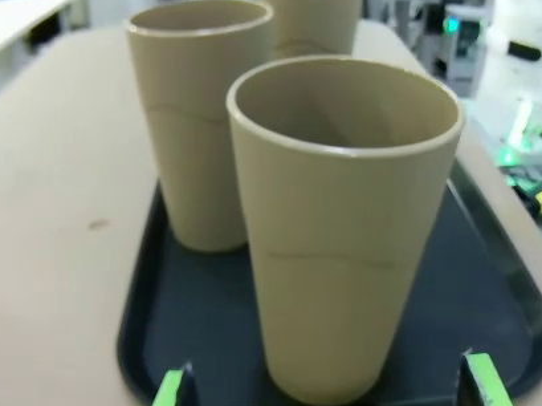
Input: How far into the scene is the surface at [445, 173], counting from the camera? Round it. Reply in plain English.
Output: Relative to the camera, the surface at [445, 173] sits at a depth of 16 cm.
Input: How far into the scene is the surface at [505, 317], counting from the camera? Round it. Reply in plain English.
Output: The z-distance from the camera to the surface at [505, 317] is 28 cm.
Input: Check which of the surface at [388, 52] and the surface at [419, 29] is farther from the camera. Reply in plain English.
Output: Out of the surface at [388, 52] and the surface at [419, 29], the one further from the camera is the surface at [419, 29].
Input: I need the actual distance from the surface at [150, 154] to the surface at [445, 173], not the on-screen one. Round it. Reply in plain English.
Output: The vector from the surface at [150, 154] to the surface at [445, 173] has a length of 34 cm.
